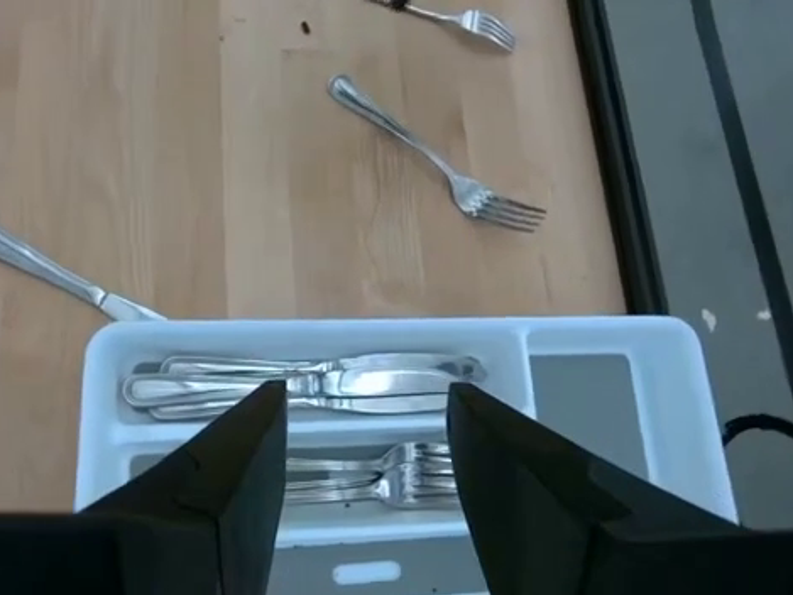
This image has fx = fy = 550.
**Viewed from the camera, which direction does the silverware handle at (344, 92) move if it trades places with the utensil at (479, 201): left or right?**
Right.

**When pixel columns are numbered from the left, which object has the smaller column index, the utensil at (479, 201) or the silverware handle at (344, 92)?**
The silverware handle.

